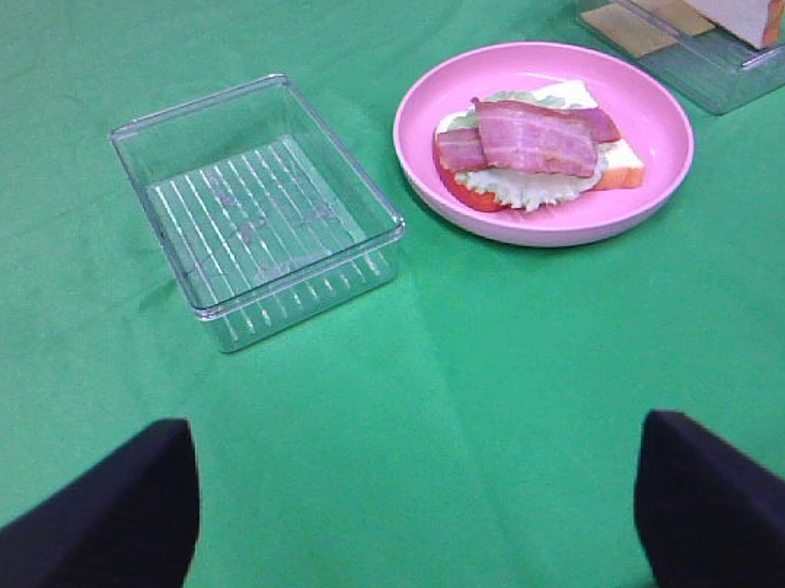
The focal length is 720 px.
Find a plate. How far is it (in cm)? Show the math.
Location: (651, 118)
Edge pixels: (395, 144), (693, 144)
Apparent size = 693 - 395 = 298 px
Real size ≈ 20.8 cm
Depth = focal length * real size / apparent size = 720 * 20.8 / 298 = 50.3 cm
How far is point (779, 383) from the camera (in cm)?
40.9
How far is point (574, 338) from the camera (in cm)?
43.2
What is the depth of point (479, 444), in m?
0.388
